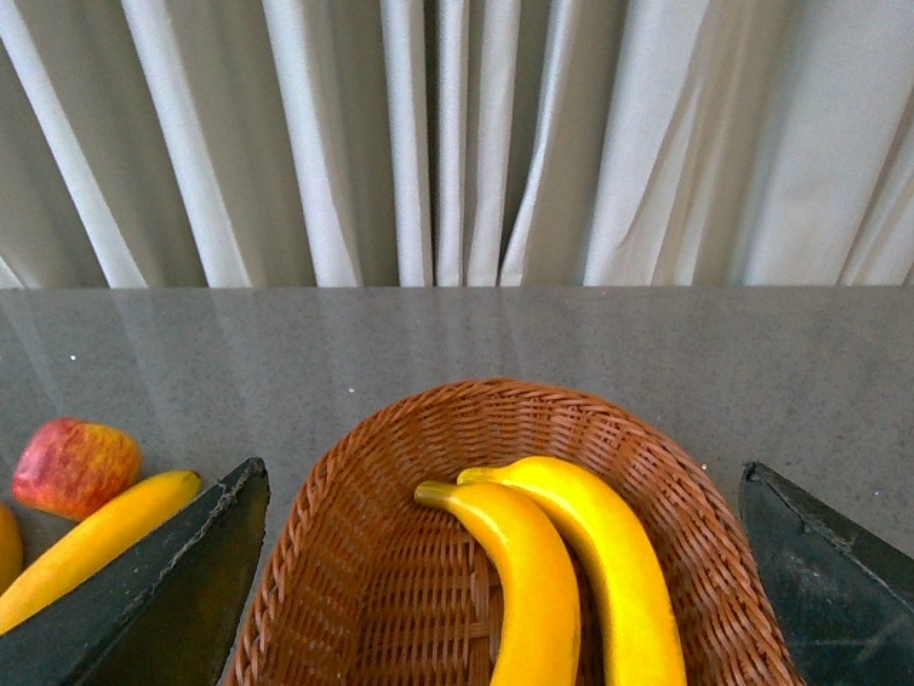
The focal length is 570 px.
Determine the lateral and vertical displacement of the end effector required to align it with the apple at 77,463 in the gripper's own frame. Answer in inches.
It's 9.8 inches left and 6.8 inches down in the gripper's frame.
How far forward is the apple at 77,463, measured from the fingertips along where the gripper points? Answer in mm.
196 millimeters ahead.
